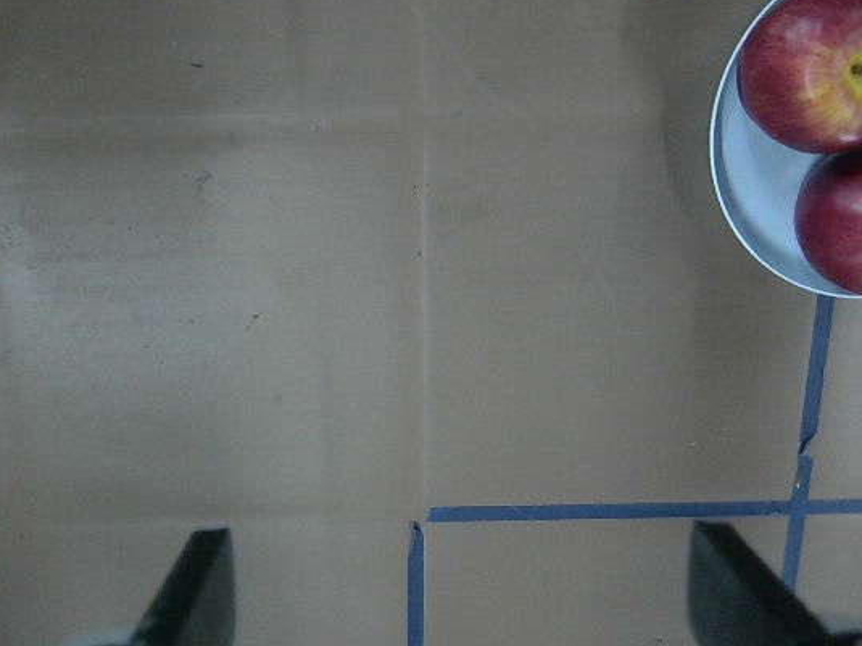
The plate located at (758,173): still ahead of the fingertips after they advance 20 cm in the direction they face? Yes
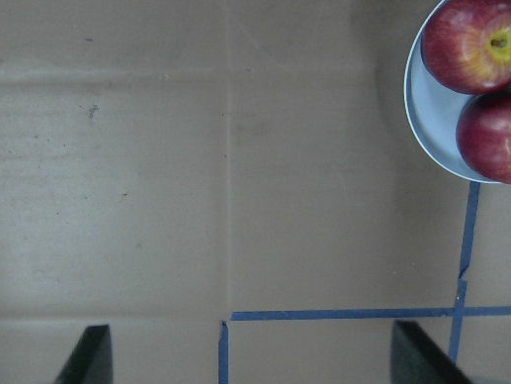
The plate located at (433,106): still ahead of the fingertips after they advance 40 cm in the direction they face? No
